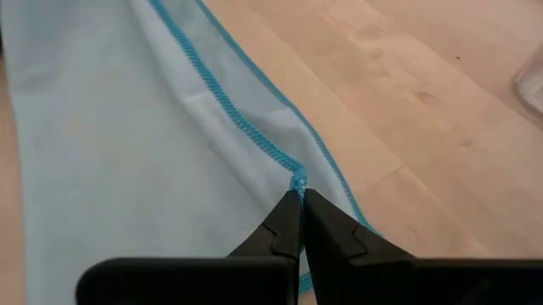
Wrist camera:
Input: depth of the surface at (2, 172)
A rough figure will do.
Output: About 17 centimeters.
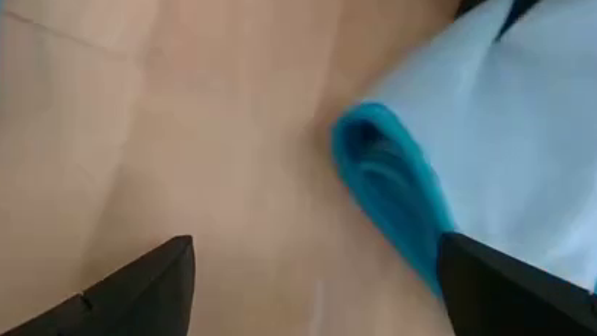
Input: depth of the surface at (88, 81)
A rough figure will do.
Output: About 11 centimeters.
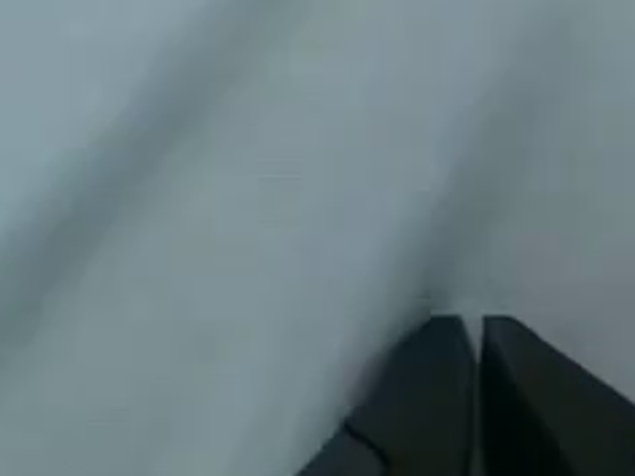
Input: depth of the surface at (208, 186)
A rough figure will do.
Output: About 12 centimeters.
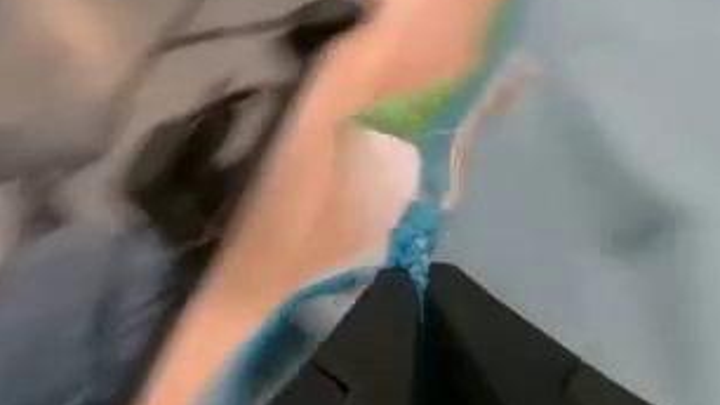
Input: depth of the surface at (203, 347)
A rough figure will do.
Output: About 31 centimeters.
